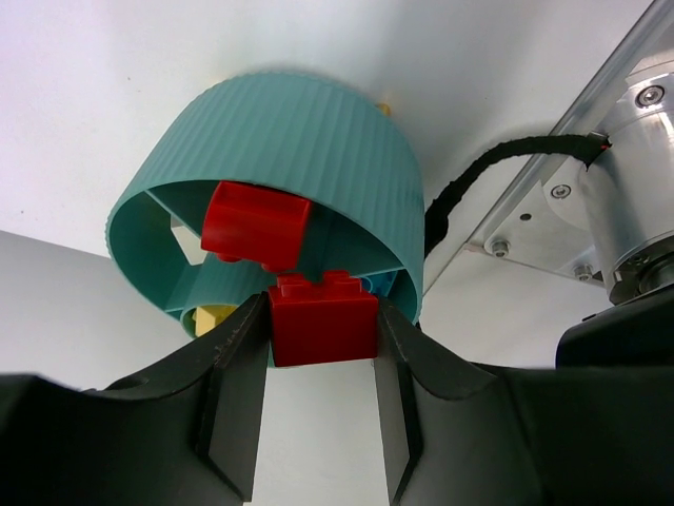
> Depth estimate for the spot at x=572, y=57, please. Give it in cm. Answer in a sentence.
From the look of it, the spot at x=572, y=57 is 17.9 cm from the camera.
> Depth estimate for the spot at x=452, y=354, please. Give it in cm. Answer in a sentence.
From the look of it, the spot at x=452, y=354 is 9.0 cm from the camera.
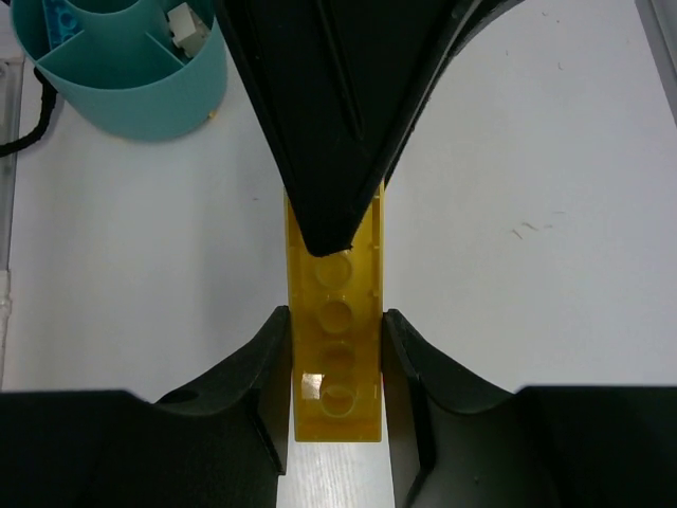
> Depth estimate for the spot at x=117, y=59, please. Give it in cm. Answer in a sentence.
From the look of it, the spot at x=117, y=59 is 32.8 cm from the camera.
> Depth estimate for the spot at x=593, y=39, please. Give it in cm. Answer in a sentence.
From the look of it, the spot at x=593, y=39 is 49.6 cm from the camera.
